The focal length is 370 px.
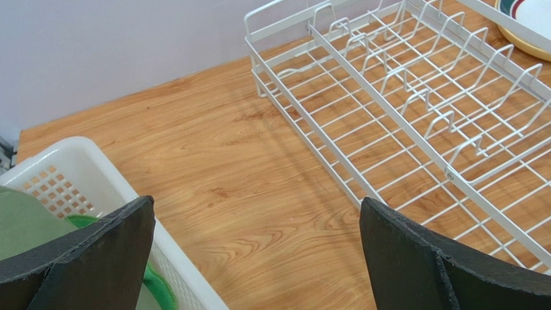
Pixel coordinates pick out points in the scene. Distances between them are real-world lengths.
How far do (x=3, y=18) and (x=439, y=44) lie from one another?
0.61 meters

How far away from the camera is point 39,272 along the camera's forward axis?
71mm

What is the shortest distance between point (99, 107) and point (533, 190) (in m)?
0.61

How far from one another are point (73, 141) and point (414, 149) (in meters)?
0.41

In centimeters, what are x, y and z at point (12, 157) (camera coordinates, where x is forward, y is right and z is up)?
(55.6, -41.9, -0.4)

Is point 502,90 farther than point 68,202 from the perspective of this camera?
Yes

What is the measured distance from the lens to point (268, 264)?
1.313 ft

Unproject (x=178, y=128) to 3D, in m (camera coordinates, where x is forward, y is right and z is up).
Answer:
(0.536, -0.145, 0.040)

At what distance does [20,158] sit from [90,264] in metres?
0.57

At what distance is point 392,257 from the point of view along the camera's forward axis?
0.12 metres

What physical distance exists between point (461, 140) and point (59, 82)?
57.2cm

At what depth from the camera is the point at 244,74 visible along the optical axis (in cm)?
58.5

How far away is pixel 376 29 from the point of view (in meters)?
0.59

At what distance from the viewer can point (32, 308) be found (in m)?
0.07

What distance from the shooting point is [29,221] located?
33.5 centimetres

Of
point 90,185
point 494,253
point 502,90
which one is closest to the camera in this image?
point 494,253

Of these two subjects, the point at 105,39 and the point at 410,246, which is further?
the point at 105,39

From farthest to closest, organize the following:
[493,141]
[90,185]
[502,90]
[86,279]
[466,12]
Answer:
[466,12] → [502,90] → [493,141] → [90,185] → [86,279]

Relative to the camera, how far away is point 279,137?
503mm

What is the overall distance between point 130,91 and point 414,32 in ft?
1.49

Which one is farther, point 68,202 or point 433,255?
point 68,202

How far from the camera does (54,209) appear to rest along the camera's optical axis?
0.42m

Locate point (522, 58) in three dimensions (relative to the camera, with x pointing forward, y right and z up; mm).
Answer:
(531, 349, 136)
